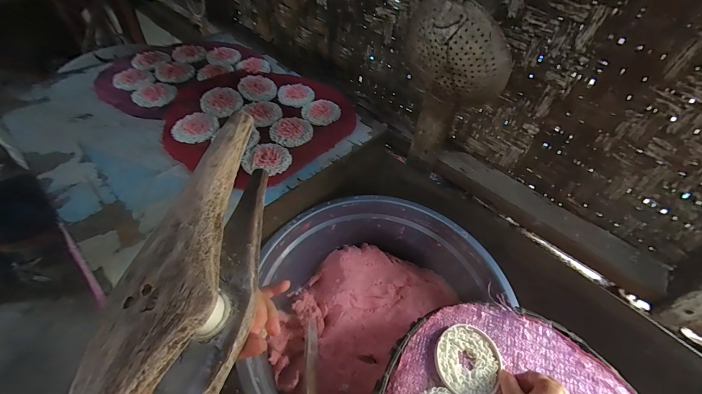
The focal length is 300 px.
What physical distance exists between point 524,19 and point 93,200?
752 millimetres

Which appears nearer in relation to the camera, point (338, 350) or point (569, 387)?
point (569, 387)

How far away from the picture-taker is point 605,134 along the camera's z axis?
1.796 ft

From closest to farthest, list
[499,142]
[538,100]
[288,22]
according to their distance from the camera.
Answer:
[538,100] < [499,142] < [288,22]

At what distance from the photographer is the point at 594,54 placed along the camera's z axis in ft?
1.65

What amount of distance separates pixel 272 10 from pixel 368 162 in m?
0.64

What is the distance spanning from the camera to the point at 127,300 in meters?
0.18

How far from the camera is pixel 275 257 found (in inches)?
20.06

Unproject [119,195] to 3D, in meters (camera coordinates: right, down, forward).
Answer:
(-0.353, -0.003, 0.464)

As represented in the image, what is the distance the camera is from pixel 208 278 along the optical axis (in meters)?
0.19

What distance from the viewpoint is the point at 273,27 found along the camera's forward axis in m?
0.97

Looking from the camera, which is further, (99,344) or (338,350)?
(338,350)

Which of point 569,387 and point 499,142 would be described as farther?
point 499,142

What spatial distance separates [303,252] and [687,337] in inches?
30.43

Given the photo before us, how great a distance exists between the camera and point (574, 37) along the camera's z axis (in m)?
0.50

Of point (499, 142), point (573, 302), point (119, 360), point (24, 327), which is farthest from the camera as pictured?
point (24, 327)

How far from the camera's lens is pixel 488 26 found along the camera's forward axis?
40.1 cm

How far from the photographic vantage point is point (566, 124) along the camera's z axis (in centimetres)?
58.5

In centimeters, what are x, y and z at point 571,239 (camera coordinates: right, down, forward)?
(41.9, 8.1, 57.7)

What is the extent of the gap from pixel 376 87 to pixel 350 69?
9.8 centimetres

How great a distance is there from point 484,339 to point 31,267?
1.65 m

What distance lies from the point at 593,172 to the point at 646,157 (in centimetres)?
8.0

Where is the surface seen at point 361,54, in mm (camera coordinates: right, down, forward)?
(28, -379, 812)
